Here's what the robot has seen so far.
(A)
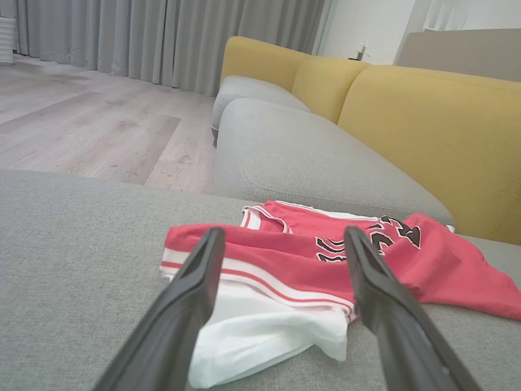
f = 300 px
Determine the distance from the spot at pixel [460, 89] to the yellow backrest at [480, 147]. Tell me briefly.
Somewhere around 9.1 inches.

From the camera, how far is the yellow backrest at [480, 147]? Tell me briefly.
28.4 inches from the camera.

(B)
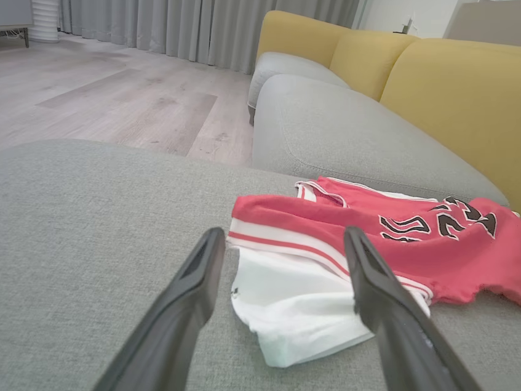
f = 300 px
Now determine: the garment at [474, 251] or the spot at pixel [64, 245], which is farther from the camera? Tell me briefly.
the garment at [474, 251]

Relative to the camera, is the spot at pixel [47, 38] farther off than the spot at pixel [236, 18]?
No.

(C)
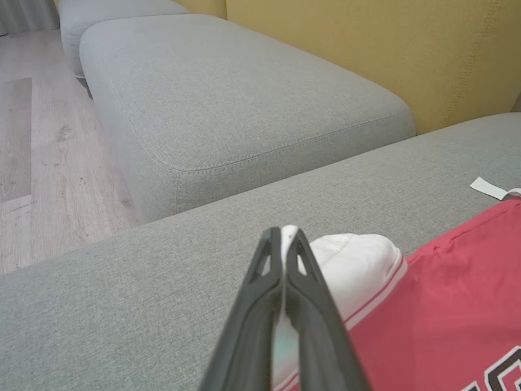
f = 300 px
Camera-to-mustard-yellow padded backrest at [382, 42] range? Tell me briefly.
Somewhere near 27.5 inches.

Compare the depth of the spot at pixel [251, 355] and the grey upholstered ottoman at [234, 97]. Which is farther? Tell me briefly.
It's the grey upholstered ottoman at [234, 97].

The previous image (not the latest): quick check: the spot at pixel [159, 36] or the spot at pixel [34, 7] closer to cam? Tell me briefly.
The closer one is the spot at pixel [34, 7].

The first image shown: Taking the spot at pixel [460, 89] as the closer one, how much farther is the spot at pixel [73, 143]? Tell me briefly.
Roughly 22.9 inches.

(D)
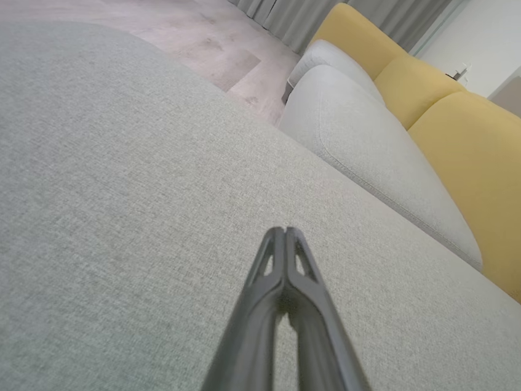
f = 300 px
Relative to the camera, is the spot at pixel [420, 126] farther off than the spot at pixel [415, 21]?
No.

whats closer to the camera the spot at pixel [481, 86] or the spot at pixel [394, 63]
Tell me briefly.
It's the spot at pixel [481, 86].

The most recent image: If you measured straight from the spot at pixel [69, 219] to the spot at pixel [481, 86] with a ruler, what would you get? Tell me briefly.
~88.0 inches

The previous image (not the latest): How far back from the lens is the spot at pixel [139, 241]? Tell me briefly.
It's roughly 11.2 inches from the lens.

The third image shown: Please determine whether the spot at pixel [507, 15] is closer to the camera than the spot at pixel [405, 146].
No.

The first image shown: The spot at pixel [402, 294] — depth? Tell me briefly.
Looks like 2.8 inches.

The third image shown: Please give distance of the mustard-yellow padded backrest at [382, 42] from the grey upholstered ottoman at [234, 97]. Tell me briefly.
roughly 15.8 inches

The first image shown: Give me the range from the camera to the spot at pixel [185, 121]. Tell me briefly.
Roughly 89.0 inches.

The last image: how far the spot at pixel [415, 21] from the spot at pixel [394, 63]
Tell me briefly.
I get 47.2 inches.

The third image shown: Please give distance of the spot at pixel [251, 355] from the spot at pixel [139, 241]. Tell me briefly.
I get 9.9 inches.

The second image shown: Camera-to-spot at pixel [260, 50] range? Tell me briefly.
Around 112.5 inches.

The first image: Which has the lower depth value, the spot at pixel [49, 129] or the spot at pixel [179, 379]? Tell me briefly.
Looks like the spot at pixel [179, 379].

